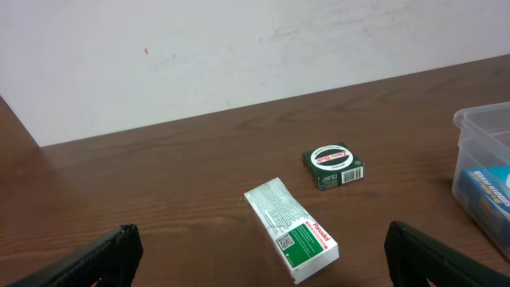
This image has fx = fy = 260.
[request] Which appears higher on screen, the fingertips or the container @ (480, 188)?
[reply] The container @ (480, 188) is higher in the picture.
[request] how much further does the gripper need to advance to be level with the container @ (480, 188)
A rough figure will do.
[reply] Looks like 13cm.
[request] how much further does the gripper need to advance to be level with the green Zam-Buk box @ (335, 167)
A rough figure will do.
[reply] Looks like 22cm.
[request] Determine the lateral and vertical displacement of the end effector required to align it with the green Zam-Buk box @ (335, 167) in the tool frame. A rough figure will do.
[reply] Go 10cm to the right and 10cm down.
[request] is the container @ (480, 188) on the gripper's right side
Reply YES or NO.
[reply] YES.
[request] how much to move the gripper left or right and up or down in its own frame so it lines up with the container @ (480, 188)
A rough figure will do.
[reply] You'd move 22cm to the right and 7cm down.
